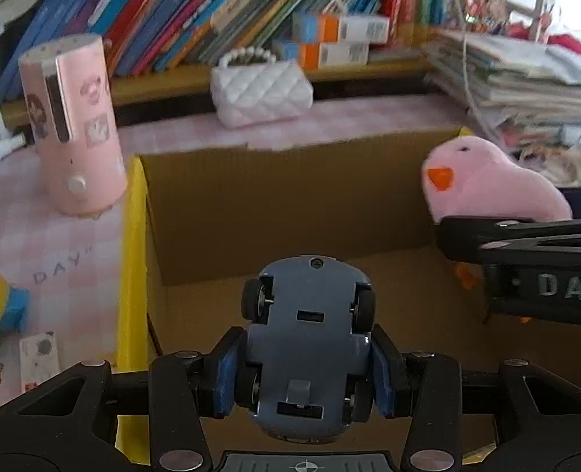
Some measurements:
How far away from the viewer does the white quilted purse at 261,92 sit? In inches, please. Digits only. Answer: 20.4
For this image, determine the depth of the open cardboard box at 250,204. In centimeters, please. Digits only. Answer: 30.3
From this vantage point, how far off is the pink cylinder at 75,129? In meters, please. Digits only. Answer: 0.337
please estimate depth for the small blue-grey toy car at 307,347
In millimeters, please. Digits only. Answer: 124
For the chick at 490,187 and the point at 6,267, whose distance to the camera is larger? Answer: point at 6,267
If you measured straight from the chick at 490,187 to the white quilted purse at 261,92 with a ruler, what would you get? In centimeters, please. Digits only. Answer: 41.0
